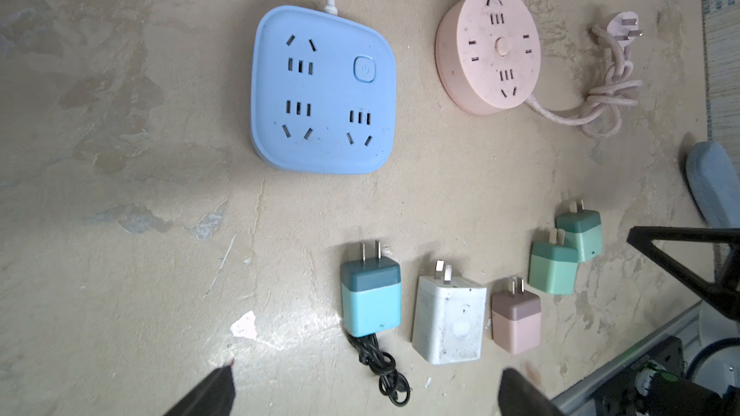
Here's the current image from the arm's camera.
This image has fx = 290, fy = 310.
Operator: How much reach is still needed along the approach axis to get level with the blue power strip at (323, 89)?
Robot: 118mm
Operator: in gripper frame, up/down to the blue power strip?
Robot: up by 56mm
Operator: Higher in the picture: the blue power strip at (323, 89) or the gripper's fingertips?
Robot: the blue power strip at (323, 89)
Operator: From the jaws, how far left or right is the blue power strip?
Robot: left by 28mm
